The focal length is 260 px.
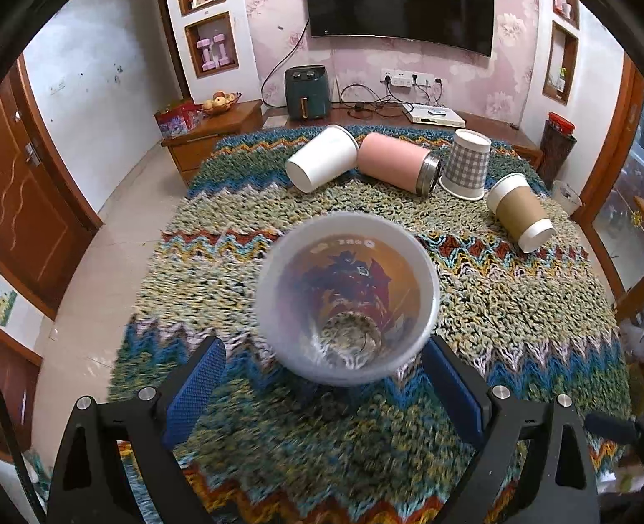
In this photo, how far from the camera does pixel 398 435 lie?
16.3cm

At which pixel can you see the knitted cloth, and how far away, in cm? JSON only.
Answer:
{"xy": [508, 306], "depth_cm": 21.6}

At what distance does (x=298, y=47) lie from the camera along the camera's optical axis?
1.101m

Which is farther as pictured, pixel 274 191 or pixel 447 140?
pixel 447 140

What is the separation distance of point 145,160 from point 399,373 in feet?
8.949

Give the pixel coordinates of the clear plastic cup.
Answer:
(347, 298)

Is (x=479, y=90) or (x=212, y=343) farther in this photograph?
(x=479, y=90)

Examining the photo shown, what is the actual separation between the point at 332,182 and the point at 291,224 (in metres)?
0.096

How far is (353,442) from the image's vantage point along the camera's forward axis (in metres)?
0.164

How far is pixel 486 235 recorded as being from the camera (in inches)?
10.74

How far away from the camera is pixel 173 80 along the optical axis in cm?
202.6

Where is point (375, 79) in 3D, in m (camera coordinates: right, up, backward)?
(0.324, 1.102, -1.243)

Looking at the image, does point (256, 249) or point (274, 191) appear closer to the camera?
point (256, 249)

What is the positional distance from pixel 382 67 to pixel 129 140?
7.265ft

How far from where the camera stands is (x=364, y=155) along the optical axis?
0.319 metres

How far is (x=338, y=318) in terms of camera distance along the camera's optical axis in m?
0.229

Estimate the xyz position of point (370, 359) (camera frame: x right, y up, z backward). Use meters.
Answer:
(0.042, -0.083, -0.206)

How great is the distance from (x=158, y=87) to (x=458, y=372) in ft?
10.343

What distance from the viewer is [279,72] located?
1228 mm
